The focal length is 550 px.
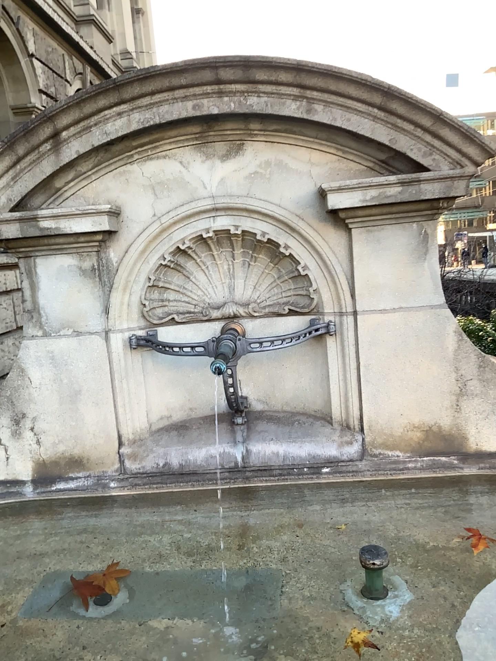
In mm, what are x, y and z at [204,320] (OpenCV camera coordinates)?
(-166, -12, 2127)

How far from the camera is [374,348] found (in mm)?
1974

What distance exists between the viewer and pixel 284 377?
212 centimetres

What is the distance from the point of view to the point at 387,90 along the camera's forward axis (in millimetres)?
1820

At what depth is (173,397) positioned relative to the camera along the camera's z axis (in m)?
2.14

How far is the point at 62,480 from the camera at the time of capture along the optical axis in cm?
212

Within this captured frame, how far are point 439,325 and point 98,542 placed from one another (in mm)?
1519

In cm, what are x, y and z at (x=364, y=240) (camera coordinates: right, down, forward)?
(41, -29, 191)

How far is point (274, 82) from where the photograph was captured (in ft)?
5.59

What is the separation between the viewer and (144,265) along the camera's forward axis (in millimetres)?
2018

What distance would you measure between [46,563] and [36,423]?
54 centimetres

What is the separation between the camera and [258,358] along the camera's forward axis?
214 centimetres

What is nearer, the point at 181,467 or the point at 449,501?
the point at 449,501

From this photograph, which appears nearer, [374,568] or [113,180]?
[374,568]

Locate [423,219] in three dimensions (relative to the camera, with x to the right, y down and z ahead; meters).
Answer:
(0.60, -0.35, 1.86)

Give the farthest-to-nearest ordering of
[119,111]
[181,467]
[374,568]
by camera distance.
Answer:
[181,467] → [119,111] → [374,568]

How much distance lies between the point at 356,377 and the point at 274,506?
58 cm

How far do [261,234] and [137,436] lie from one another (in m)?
0.90

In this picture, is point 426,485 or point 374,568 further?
point 426,485

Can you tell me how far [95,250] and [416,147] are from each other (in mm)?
1146

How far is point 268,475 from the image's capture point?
2.07 metres

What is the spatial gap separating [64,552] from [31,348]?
80cm

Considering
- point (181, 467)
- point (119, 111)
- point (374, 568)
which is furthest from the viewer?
point (181, 467)
